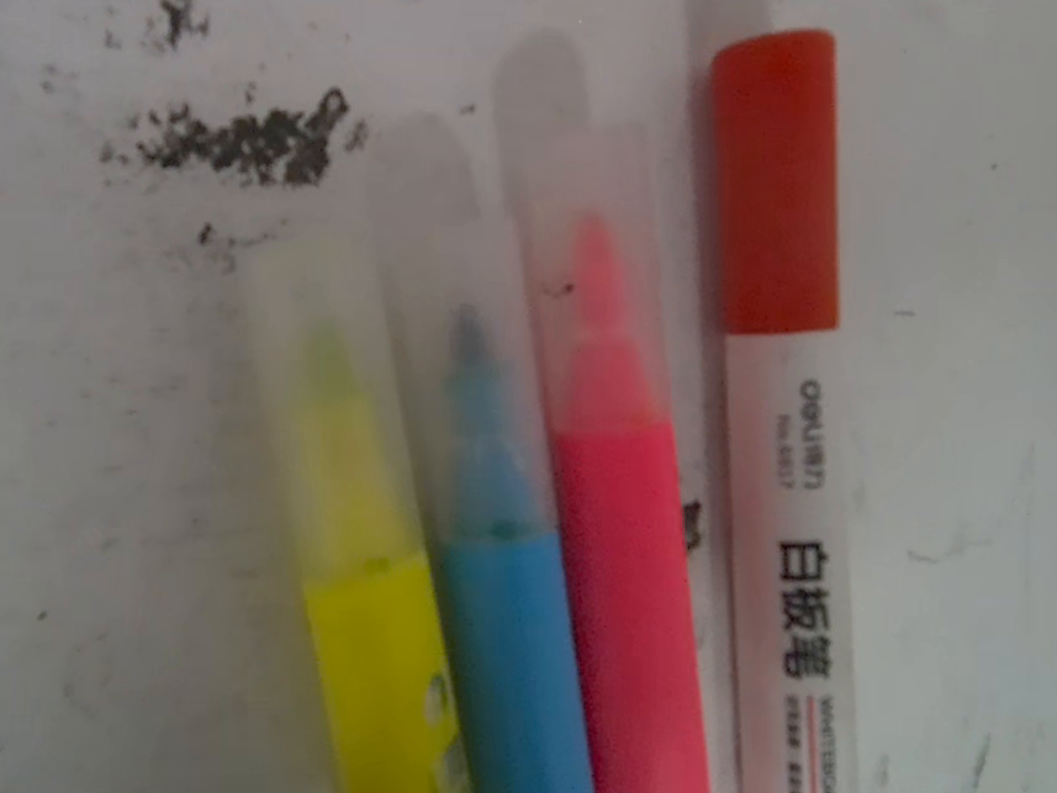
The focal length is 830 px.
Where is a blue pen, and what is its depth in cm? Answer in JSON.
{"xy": [470, 392], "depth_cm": 10.5}
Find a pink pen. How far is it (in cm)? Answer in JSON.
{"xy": [586, 181], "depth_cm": 11.5}
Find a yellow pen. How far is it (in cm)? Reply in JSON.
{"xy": [322, 350], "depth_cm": 10.2}
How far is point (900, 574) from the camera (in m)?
0.14
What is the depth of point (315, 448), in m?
0.10
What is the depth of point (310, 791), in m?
0.10
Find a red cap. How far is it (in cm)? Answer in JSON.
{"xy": [775, 73], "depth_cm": 11.2}
